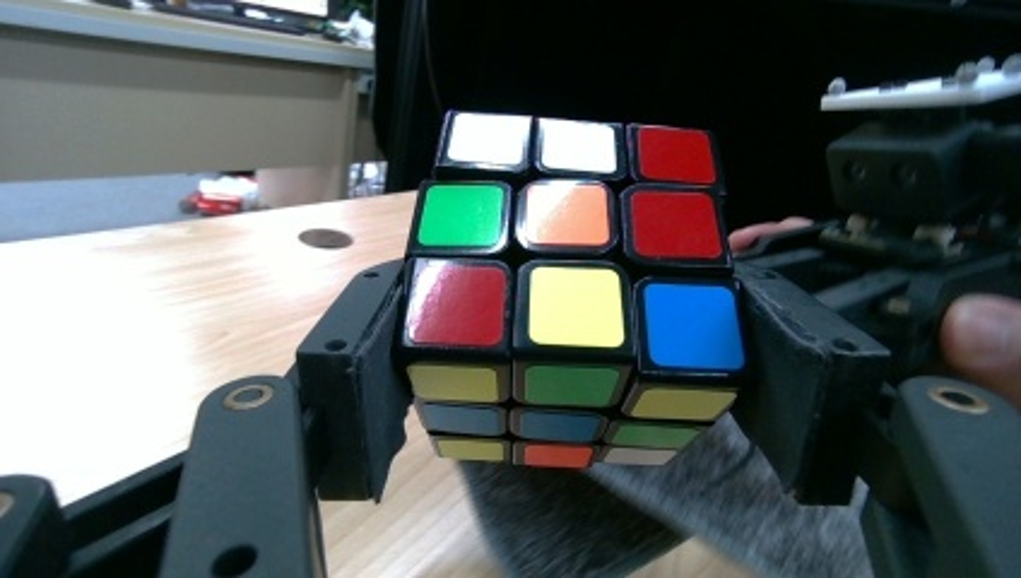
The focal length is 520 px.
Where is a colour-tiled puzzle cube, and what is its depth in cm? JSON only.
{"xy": [569, 345], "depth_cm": 8.5}
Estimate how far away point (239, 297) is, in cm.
36.5
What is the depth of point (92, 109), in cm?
125.7
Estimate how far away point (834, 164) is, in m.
0.212
